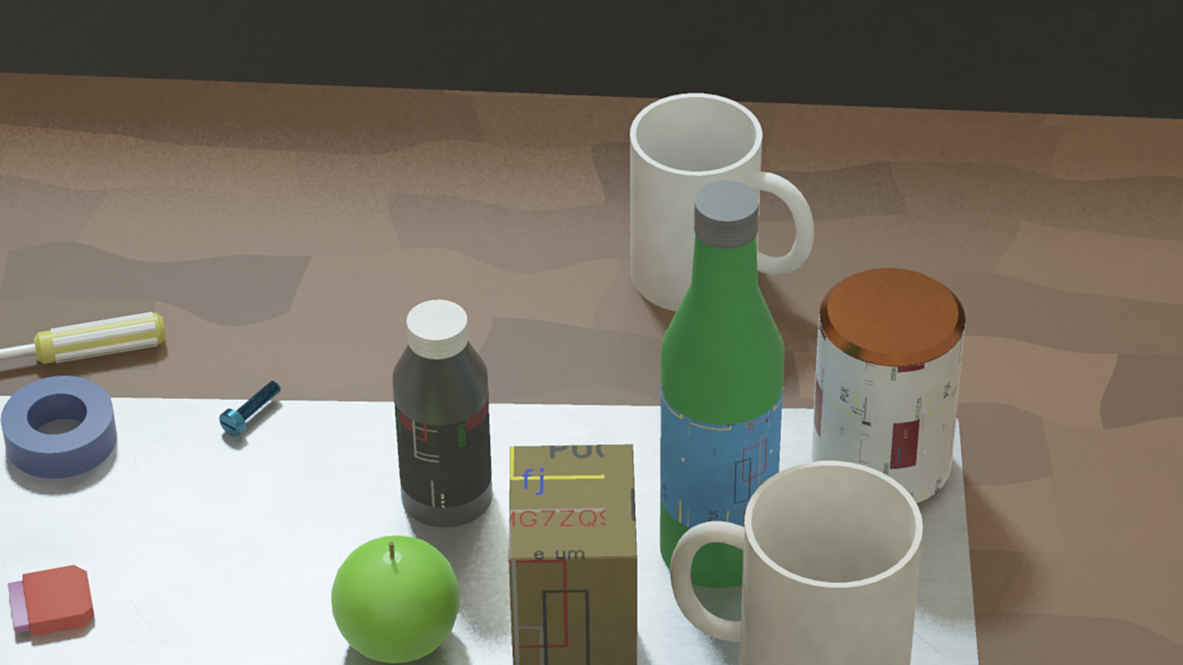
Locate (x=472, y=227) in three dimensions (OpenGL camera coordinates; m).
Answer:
(-0.069, 0.061, -1.781)

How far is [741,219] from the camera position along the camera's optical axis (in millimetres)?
1423

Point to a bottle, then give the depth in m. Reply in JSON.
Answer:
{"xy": [442, 419], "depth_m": 1.547}

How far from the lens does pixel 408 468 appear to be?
1582 mm

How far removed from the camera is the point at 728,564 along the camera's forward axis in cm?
155.4

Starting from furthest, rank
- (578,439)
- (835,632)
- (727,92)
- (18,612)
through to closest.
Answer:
(727,92) → (578,439) → (18,612) → (835,632)

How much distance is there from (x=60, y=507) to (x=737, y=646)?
365mm

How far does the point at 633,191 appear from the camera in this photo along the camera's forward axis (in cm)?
169.8

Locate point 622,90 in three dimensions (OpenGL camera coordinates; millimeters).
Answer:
(21, 165, -2095)

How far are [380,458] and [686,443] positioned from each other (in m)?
0.21

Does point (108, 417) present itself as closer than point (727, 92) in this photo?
Yes

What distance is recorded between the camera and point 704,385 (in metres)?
1.47

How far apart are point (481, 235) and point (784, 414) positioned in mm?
226

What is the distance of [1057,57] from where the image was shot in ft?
6.72

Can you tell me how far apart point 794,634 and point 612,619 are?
8.5 centimetres

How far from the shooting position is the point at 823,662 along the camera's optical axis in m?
1.44

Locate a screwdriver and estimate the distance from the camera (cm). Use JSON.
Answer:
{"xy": [92, 339], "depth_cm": 168.9}

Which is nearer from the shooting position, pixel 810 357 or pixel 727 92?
pixel 810 357

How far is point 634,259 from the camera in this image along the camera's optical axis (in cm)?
172.8
